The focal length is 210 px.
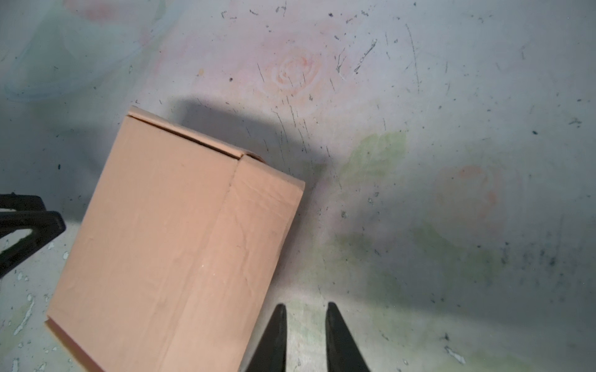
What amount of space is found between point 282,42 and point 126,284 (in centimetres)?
20.1

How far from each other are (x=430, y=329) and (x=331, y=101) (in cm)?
15.8

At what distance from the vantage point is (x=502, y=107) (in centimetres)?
13.5

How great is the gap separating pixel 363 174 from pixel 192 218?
0.114 m

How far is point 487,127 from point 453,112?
22 millimetres

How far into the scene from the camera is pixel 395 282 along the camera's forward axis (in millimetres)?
136

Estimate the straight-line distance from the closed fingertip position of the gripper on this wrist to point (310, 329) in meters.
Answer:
0.061

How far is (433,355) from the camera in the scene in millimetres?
127

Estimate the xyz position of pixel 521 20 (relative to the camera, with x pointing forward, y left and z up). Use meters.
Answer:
(0.139, -0.144, 0.108)

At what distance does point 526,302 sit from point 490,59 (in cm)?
14.3

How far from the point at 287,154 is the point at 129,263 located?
0.123 m

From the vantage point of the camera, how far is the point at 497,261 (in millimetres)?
126

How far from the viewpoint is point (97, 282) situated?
136 mm

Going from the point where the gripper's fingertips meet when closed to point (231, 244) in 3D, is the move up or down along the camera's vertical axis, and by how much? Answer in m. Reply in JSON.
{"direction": "up", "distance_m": 0.024}

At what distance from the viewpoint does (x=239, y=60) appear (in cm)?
18.4

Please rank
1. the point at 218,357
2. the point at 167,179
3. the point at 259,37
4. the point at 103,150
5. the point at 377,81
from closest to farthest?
1. the point at 218,357
2. the point at 167,179
3. the point at 377,81
4. the point at 259,37
5. the point at 103,150

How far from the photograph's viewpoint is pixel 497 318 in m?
0.122

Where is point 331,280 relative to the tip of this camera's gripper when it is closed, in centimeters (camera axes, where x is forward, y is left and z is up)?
(5.0, -2.1, -0.5)

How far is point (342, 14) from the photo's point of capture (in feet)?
0.550

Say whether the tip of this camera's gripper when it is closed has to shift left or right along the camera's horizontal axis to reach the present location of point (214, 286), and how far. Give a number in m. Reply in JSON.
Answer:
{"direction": "left", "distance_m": 0.048}

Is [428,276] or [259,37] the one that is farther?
[259,37]

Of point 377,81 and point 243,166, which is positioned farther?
point 377,81

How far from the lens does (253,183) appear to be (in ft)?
0.392

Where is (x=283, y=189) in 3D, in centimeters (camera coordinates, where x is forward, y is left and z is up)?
(11.8, 1.1, 0.3)

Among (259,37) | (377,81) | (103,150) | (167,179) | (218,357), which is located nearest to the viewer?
(218,357)

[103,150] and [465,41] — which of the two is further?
[103,150]

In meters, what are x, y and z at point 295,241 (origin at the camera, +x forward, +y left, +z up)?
(0.153, 0.006, -0.032)
